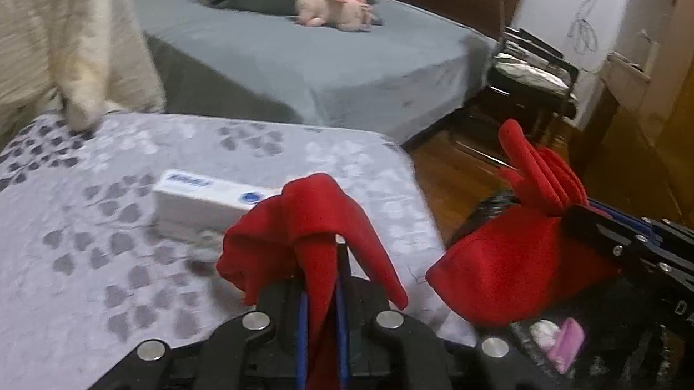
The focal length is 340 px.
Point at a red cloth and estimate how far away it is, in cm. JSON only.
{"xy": [513, 268], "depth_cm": 16.2}
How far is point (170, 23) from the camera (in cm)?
102.7
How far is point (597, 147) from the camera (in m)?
1.294
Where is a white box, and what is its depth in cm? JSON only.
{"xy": [192, 200], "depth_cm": 26.7}
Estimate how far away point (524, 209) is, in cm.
16.9
